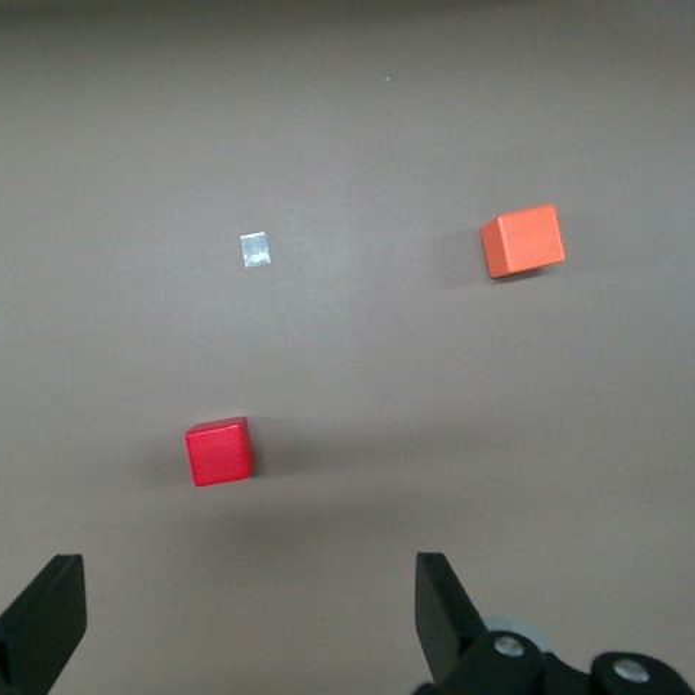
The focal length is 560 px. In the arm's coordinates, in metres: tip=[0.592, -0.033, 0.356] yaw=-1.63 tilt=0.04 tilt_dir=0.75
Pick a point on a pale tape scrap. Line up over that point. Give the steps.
Pale tape scrap: at (255, 252)
Going straight down, the gripper lands at: (288, 396)
Offset right in the picture: about -0.028 m
Offset up in the picture: about 0.136 m
Picture right, in the arm's axes = (cos(yaw), sin(yaw)) = (cos(-1.63), sin(-1.63)) = (-0.059, -0.998)
Picture up, in the arm's axes = (-sin(yaw), cos(yaw)) = (0.998, -0.059)
Move = offset right * picture right + offset up * picture up = -0.028 * (-0.059, -0.998) + 0.136 * (0.998, -0.059) = (0.137, 0.020) m
Target = tip + move = (0.592, -0.033) + (0.137, 0.020) = (0.729, -0.013) m
Length of the move = sqrt(0.137^2 + 0.020^2) = 0.138 m
Lined up to begin with (within 0.02 m)? 0.138 >= 0.02, so no
